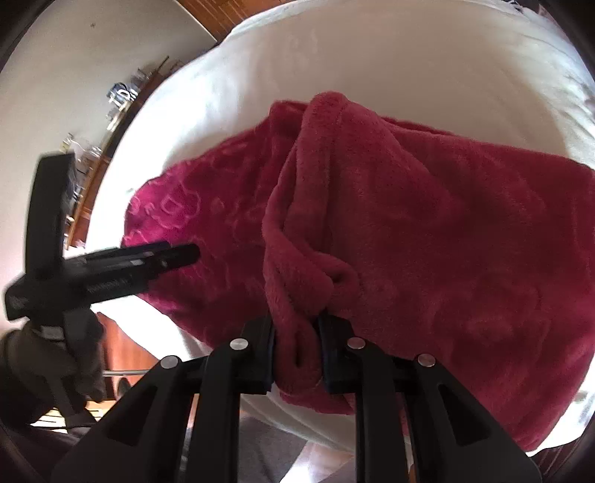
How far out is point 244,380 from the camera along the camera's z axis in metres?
0.064

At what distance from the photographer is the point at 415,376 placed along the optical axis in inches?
2.38

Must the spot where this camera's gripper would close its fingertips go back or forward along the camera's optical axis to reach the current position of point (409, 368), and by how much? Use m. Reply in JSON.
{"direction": "back", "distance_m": 0.064}

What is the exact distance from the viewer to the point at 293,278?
93 millimetres

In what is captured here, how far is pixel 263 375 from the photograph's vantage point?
0.216 ft

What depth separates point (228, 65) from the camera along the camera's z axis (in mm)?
350

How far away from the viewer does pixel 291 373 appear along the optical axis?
0.250 ft

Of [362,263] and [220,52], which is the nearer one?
[362,263]

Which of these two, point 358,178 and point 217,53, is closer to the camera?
point 358,178

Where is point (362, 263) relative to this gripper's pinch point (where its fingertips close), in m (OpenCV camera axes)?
(0.037, -0.026, -0.002)

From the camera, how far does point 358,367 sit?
2.63 inches

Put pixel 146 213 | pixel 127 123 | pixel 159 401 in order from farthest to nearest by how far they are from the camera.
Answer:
1. pixel 127 123
2. pixel 146 213
3. pixel 159 401

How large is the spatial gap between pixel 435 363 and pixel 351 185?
0.096 m

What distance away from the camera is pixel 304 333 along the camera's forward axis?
0.278ft

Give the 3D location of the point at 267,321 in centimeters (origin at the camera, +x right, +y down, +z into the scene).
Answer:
(-1.1, 3.1, 9.0)

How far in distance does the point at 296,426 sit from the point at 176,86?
742mm

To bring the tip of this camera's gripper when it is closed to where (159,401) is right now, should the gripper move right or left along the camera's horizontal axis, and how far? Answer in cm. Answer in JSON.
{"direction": "left", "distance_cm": 3.9}

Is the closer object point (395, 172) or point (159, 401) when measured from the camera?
point (159, 401)

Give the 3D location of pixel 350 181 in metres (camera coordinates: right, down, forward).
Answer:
(0.031, -0.035, 0.122)

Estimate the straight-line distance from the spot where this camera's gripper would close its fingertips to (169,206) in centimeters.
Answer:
29.1

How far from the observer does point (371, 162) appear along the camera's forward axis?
0.392ft

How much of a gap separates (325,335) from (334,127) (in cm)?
10.7

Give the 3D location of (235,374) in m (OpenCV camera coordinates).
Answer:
(-0.018, 0.041, 0.064)

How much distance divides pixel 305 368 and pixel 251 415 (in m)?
0.179

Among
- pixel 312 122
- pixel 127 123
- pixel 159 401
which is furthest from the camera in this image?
pixel 127 123

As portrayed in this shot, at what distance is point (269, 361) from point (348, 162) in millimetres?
105

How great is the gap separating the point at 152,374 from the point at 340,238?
10.9cm
